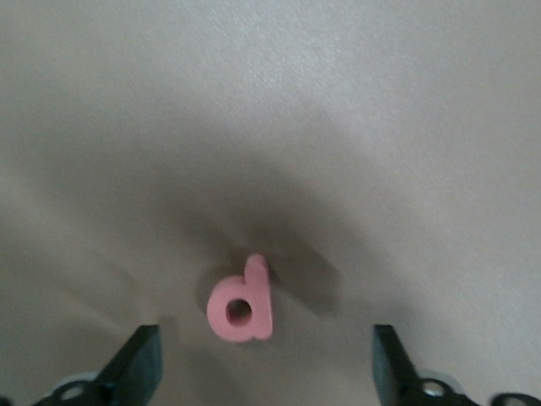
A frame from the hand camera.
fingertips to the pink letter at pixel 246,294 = 2.3 cm.
